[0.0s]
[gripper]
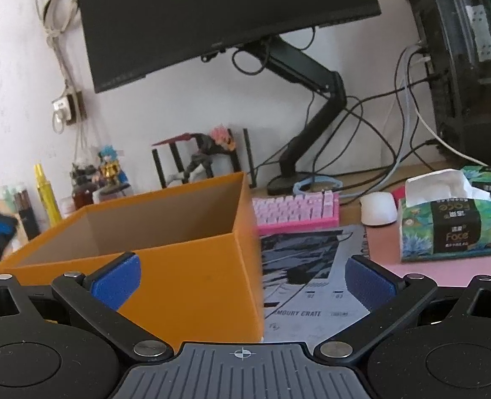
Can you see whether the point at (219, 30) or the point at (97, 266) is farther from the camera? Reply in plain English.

The point at (219, 30) is the farther one.

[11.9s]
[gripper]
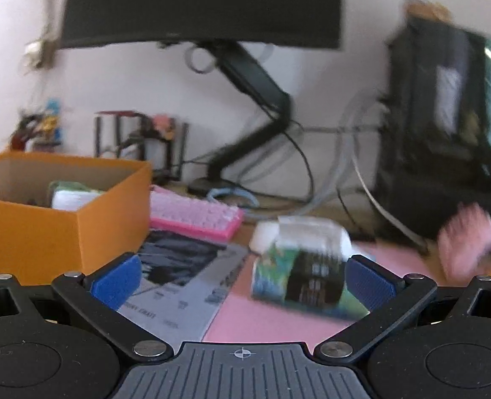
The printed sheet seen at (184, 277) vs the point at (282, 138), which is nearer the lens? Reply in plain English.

The printed sheet seen at (184, 277) is nearer.

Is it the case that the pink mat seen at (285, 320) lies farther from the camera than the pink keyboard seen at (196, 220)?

nope

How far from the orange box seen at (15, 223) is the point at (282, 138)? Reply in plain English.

It's about 24.5 inches.

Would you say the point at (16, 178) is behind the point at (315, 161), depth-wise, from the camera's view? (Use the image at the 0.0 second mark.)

yep

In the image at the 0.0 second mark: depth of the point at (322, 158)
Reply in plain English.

Maybe 30.6 inches.

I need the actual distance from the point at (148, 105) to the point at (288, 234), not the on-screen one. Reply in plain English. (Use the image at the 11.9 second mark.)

Looks like 24.6 inches.

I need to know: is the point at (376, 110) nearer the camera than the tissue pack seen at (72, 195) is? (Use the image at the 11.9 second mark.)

nope

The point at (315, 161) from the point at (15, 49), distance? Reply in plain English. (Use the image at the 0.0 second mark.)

Around 49.5 inches.

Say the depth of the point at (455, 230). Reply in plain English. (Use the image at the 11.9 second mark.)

Somewhere near 16.5 inches.

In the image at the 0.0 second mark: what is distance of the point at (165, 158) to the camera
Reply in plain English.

Maybe 34.7 inches.

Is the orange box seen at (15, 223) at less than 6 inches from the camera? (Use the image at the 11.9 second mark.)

nope

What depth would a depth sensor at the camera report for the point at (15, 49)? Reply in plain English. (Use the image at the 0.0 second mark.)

Roughly 37.3 inches.

